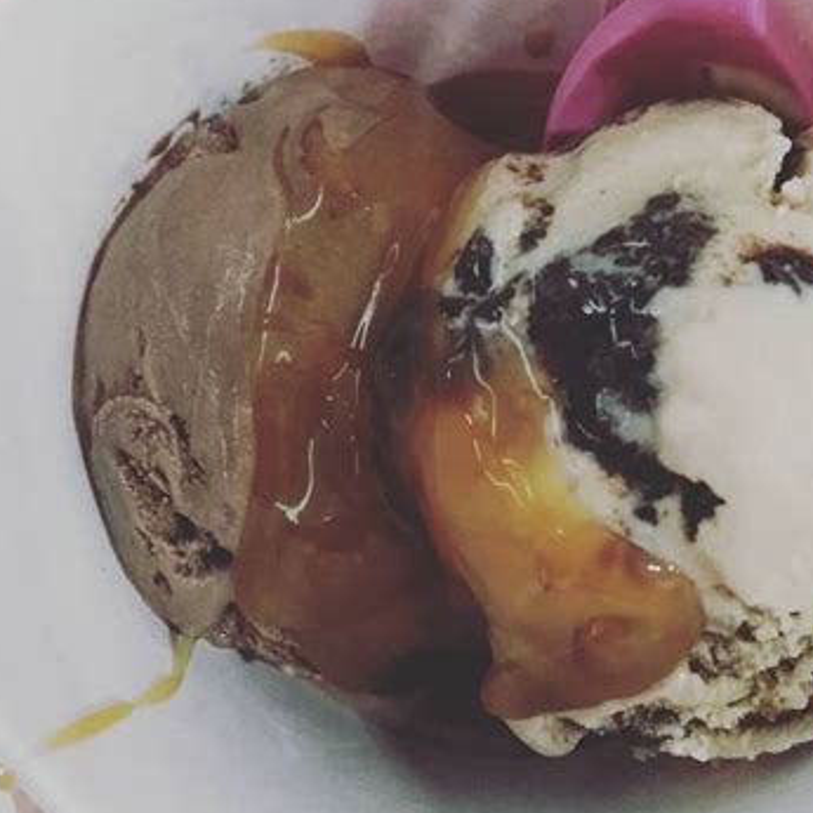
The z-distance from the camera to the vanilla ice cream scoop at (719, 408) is 19.0 cm.
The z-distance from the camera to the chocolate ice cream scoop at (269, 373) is 20.1 cm.
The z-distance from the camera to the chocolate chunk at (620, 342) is 19.3 cm.
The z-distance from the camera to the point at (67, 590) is 19.6 cm.
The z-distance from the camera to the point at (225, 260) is 20.1 cm.
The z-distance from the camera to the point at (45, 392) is 19.9 cm.
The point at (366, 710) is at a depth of 22.0 cm.
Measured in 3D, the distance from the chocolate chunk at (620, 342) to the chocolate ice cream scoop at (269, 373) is 3.1 cm.
